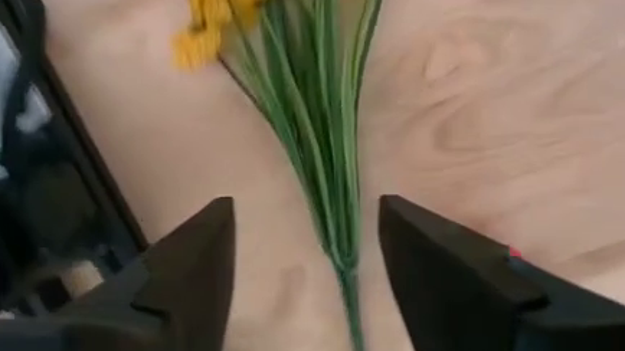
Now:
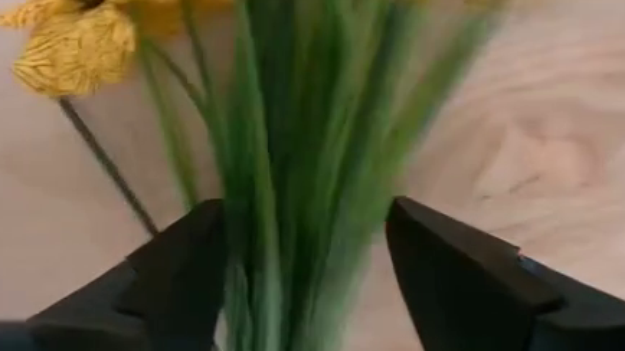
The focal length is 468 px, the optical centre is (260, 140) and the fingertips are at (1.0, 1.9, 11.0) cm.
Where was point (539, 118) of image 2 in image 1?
[454, 31]
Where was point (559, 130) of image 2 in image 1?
[467, 36]
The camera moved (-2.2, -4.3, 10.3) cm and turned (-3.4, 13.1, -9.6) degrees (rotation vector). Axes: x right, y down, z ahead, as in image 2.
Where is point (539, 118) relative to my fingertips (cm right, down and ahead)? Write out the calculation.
Match in image 1: (454, 31)
Lens distortion: small
Without the rotation = (454, 31) rotated by (3.4, -13.1, 9.6) degrees = (356, 33)
Disparity in x = 356 − 539 = -183 px
Pixels from centre = 356 − 260 = 96 px
Depth = (focal length × move right − pixels from centre × move ahead) / disparity = (468 × (-2.2) − 96 × 10.3) / (-183) = (-1029.6 − 988.8) / (-183) = -2018.4 / (-183) = 11.0 cm
Right of the camera = (x − centre x) × depth / focal length = (539 − 260) × 11.0 / 468 = 6.6 cm
Down from the camera = (y − centre y) × depth / focal length = (118 − 140) × 11.0 / 468 = -0.5 cm
Offset = (right, down, depth) − fingertips = (6.6, -0.5, 11.0) − (1.0, 1.9, 11.0) = (5.6, -2.4, 0.0) cm
Between the fingers? no
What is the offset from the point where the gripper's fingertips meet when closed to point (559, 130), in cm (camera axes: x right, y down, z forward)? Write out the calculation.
Match in image 1: (467, 36)
Lens distortion: small
Without the rotation = (467, 36) rotated by (3.4, -13.1, 9.6) degrees = (366, 41)
Disparity in x = 366 − 559 = -193 px
Pixels from centre = 366 − 260 = 106 px
Depth = (focal length × move right − pixels from centre × move ahead) / disparity = (468 × (-2.2) − 106 × 10.3) / (-193) = (-1029.6 − 1091.8) / (-193) = -2121.4 / (-193) = 11.0 cm
Right of the camera = (x − centre x) × depth / focal length = (559 − 260) × 11.0 / 468 = 7.0 cm
Down from the camera = (y − centre y) × depth / focal length = (130 − 140) × 11.0 / 468 = -0.2 cm
Offset = (right, down, depth) − fingertips = (7.0, -0.2, 11.0) − (1.0, 1.9, 11.0) = (6.0, -2.1, 0.0) cm
Between the fingers? no
